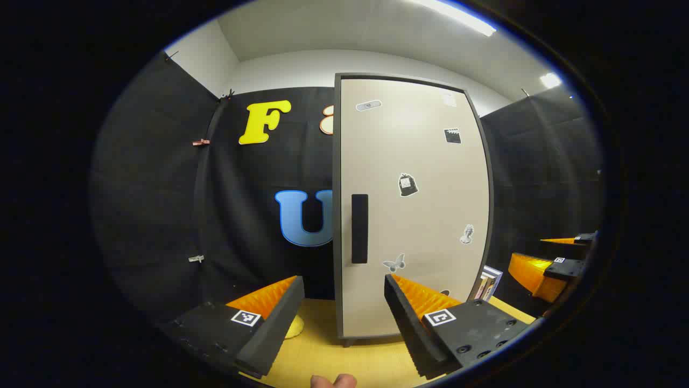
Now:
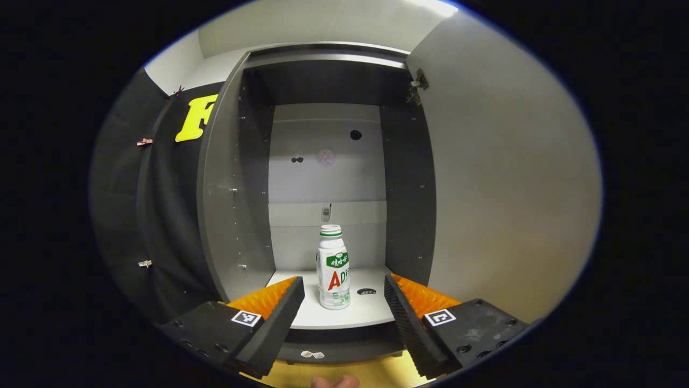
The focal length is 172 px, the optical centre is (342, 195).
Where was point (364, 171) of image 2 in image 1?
hidden
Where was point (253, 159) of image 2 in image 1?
hidden
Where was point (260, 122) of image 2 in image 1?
hidden
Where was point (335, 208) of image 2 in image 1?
hidden
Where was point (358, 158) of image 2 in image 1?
hidden
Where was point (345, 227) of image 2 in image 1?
hidden
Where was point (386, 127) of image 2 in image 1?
hidden
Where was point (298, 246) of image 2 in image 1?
hidden
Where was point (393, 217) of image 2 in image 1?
hidden
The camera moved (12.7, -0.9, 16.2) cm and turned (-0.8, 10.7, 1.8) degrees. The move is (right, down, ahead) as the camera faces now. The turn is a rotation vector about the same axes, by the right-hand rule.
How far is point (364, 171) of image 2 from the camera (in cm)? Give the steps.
Match in image 1: hidden, so can't triangulate
Depth by eye ≈ 53.3 cm
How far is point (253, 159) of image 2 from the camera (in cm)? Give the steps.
Match in image 1: hidden, so can't triangulate
Depth by eye ≈ 37.4 cm
